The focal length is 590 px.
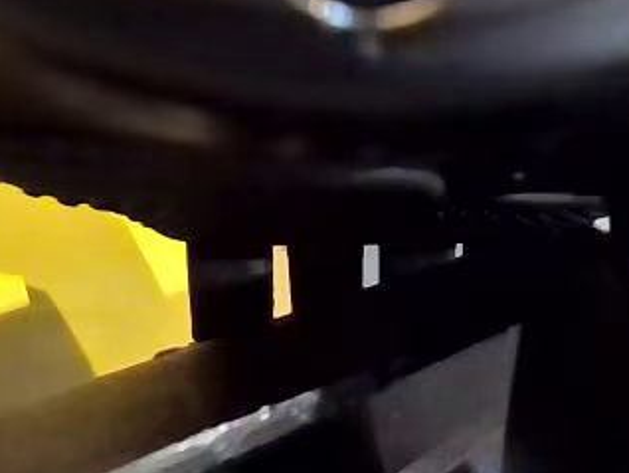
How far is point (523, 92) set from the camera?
4.7 centimetres

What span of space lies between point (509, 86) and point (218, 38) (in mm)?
22

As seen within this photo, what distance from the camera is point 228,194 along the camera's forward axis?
6.5 centimetres

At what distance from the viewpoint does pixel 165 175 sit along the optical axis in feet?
0.204

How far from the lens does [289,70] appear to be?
0.161 ft

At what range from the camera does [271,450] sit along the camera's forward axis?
6.1cm

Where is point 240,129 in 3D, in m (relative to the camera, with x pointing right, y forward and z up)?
(-0.006, 0.054, 0.009)

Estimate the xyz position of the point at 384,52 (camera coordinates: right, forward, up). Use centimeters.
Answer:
(0.5, 4.8, 1.3)

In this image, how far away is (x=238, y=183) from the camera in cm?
6.2

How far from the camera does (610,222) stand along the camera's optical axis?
2.39 inches

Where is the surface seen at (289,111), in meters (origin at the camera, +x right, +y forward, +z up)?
(-0.002, 0.051, 0.010)

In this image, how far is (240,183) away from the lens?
6.2 cm

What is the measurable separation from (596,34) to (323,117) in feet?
0.069

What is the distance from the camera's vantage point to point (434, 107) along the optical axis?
50 millimetres

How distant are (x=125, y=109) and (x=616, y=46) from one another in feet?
0.126
